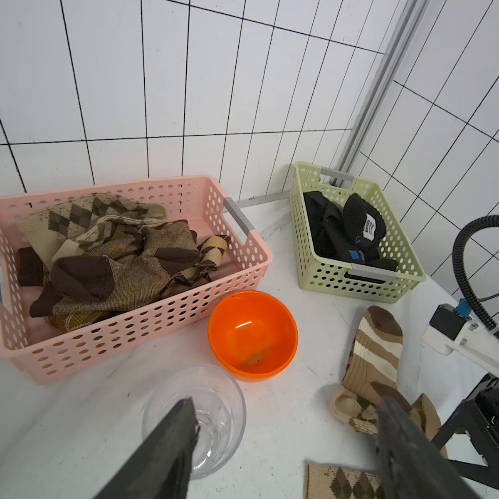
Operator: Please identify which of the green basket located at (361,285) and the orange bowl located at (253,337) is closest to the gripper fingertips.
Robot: The nearer one: the orange bowl.
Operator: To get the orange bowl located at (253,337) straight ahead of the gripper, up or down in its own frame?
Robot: In the gripper's frame, the vertical direction toward the orange bowl located at (253,337) is down.
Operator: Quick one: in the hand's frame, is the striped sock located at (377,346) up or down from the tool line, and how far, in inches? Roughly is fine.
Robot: Shift 9 inches down.
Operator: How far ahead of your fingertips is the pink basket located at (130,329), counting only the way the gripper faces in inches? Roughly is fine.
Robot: 7 inches forward.
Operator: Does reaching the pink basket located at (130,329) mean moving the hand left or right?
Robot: Left for the pink basket located at (130,329).
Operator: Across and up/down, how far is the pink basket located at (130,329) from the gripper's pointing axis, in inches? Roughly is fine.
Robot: To center the pink basket located at (130,329) on the tool axis, the gripper moves 6 inches left and 5 inches down.
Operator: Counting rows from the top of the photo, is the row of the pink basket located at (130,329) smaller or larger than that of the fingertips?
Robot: The row number is smaller for the pink basket located at (130,329).
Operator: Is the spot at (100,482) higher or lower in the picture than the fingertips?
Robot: In the picture, the spot at (100,482) appears lower than the fingertips.
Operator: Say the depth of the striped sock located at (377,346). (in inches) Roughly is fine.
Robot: Close to 17 inches.
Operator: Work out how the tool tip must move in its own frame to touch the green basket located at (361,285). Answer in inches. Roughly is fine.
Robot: The gripper should go 6 inches right, 7 inches down and 13 inches forward.
